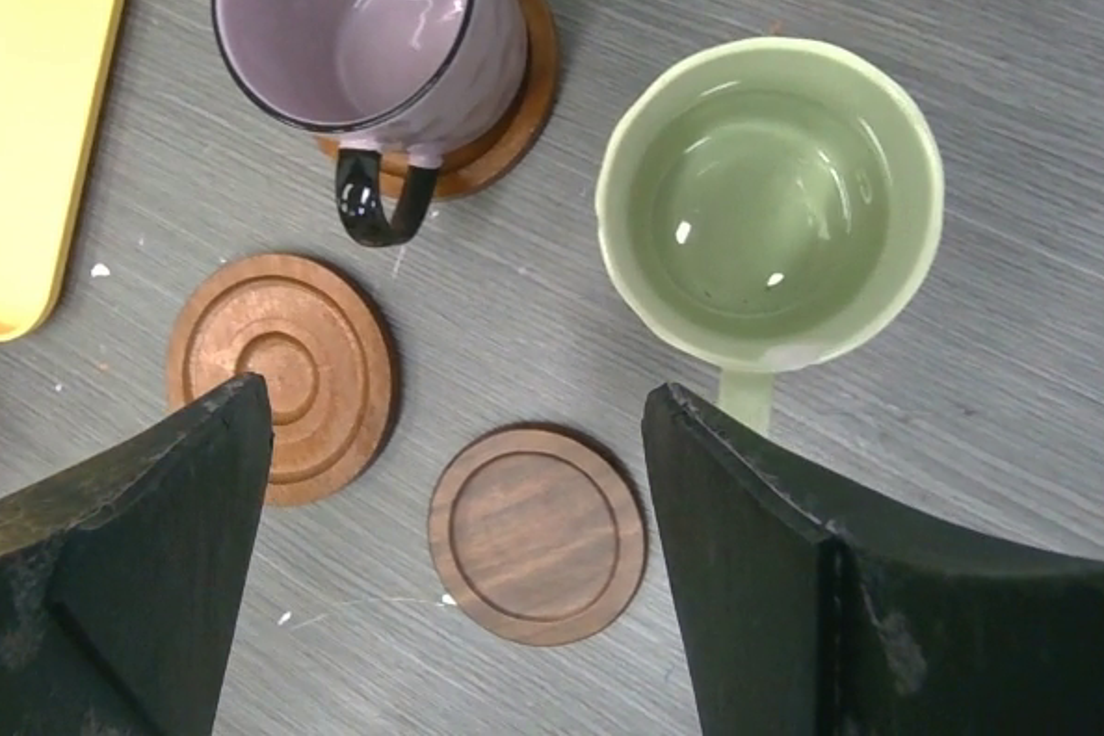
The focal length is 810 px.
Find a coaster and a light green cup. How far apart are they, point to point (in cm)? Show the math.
Coaster: at (281, 322), depth ≈ 34.9 cm
Light green cup: at (768, 186), depth ≈ 29.5 cm
Gap in the image plane ≈ 19.8 cm
Depth gap = 34.9 - 29.5 = 5.4 cm
Total distance = sqrt(gap in the image plane^2 + depth gap^2) = sqrt(19.8^2 + 5.4^2) = 20.5 cm
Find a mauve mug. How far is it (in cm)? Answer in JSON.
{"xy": [368, 21], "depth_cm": 32.9}
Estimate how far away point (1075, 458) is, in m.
0.275
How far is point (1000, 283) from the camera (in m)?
0.279
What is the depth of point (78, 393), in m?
0.391
